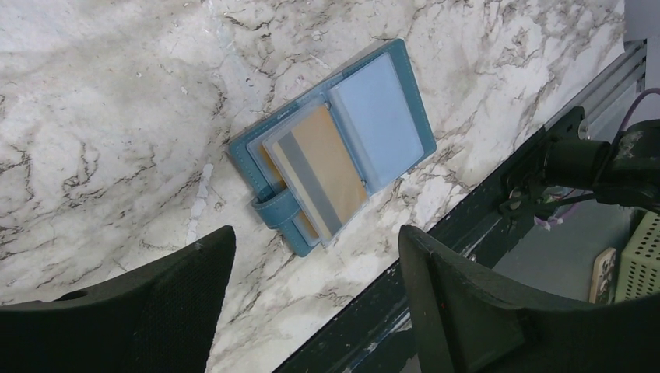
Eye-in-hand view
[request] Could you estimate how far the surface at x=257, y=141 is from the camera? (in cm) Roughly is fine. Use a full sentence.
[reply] From the viewpoint of this photo, the surface at x=257, y=141 is 22 centimeters away.
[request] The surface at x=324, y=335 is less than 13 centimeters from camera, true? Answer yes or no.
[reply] no
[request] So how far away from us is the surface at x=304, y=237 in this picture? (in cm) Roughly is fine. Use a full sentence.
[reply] The surface at x=304, y=237 appears at a camera distance of 26 centimeters.
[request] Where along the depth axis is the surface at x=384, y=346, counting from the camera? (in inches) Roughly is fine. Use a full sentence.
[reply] The surface at x=384, y=346 lies at roughly 14 inches from the camera.
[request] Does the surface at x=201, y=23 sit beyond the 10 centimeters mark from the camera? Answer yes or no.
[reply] yes
